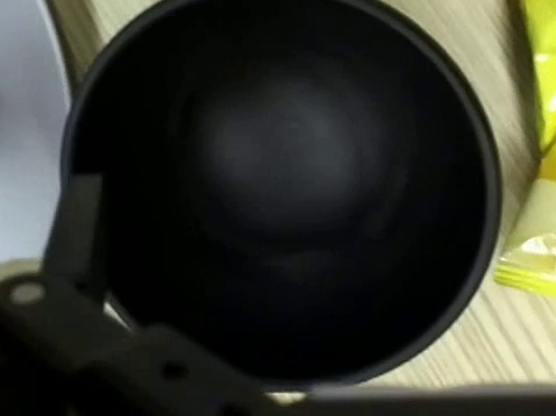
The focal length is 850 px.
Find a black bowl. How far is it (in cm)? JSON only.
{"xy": [278, 128], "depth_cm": 28.1}
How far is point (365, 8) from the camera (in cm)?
21.5
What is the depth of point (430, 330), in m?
0.23
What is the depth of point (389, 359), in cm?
23.9
